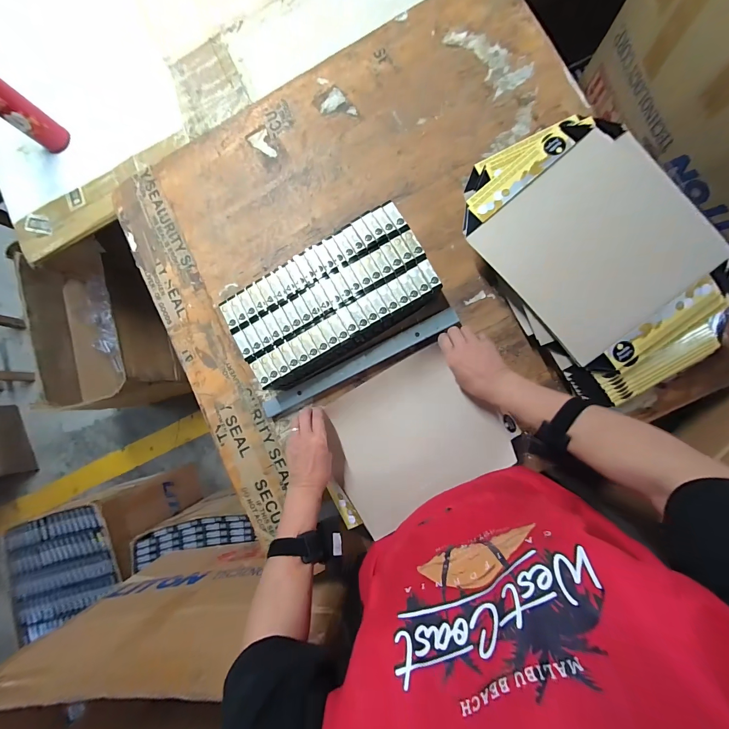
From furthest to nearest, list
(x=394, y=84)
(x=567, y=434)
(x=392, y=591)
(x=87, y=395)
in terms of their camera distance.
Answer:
1. (x=87, y=395)
2. (x=394, y=84)
3. (x=567, y=434)
4. (x=392, y=591)

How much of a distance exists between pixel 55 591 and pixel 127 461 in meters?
0.568

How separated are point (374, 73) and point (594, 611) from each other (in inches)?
33.24

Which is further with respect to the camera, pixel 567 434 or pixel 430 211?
pixel 430 211

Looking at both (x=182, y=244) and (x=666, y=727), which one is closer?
(x=666, y=727)

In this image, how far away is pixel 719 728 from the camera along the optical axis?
143mm

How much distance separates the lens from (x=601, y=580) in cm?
20.4

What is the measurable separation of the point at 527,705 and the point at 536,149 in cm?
63.5

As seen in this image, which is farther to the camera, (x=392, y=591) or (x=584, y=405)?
(x=584, y=405)

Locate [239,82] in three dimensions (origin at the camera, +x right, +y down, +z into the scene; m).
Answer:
(-0.271, -0.612, 0.686)

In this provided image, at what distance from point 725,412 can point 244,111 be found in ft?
3.454

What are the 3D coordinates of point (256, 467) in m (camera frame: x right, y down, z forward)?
(-0.203, 0.195, 0.597)

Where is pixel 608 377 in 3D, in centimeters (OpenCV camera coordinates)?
(38.3, 2.0, 49.6)

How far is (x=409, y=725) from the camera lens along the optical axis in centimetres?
18.8

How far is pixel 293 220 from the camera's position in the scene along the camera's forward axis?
61.6 cm

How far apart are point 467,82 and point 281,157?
0.381 metres

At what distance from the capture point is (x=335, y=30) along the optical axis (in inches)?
26.33

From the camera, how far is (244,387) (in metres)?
0.608

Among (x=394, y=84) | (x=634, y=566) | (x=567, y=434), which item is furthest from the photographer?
(x=394, y=84)

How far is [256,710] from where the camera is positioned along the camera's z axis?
27.3 centimetres

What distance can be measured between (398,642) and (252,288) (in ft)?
1.645

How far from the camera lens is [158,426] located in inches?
56.95

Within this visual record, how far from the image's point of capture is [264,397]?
1.957 feet
